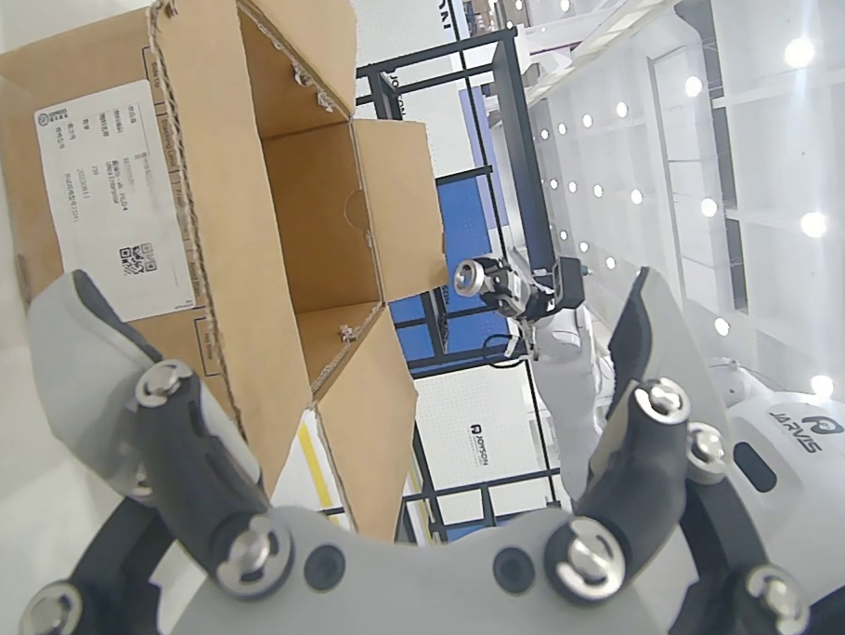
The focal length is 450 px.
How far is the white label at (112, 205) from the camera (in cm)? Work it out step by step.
Real span ≈ 12.7 cm
Edge pixels: (89, 95), (136, 318)
Span in pixels = sqrt((136 - 89)^2 + (318 - 95)^2) = 228 px
Distance = focal length * real span / span in pixels = 450 * 12.7 / 228 = 25.1 cm
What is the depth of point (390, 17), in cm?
304.2
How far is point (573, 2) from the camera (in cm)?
582.8
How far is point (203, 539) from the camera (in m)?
0.066
